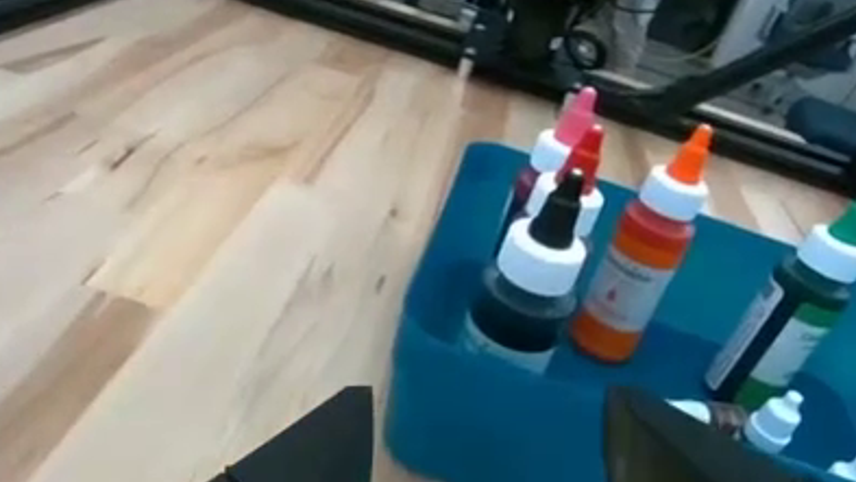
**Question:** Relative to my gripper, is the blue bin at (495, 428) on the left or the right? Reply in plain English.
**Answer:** The blue bin at (495, 428) is positioned to the gripper's right.

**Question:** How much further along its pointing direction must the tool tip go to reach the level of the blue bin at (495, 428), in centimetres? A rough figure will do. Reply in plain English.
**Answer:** The axial distance from the jaws to the blue bin at (495, 428) is 12 centimetres.

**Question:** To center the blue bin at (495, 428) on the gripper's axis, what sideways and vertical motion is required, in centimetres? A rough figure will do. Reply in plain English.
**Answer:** To line the gripper up with the blue bin at (495, 428) in its own frame, it should move 1 centimetre to the right and 7 centimetres down.

